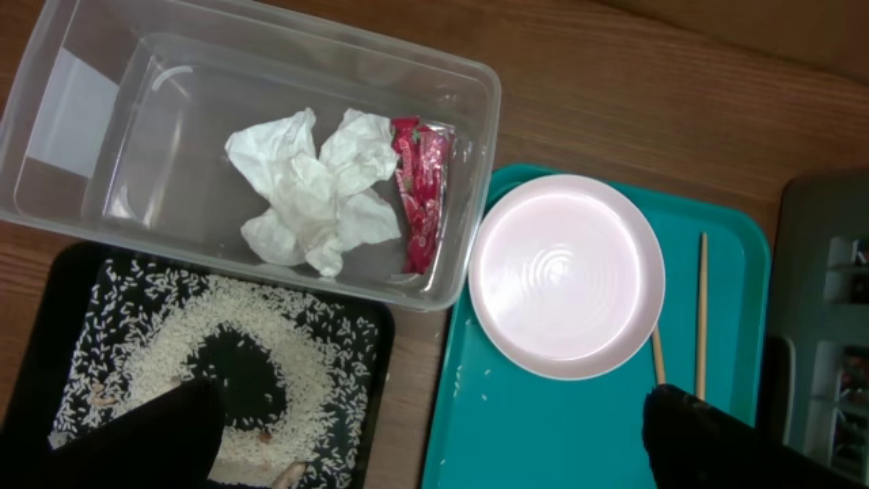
From fingertips to the black tray at pixel (37, 393), what's the distance (cm)? No need to be exact. Return JSON.
Answer:
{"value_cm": 42}
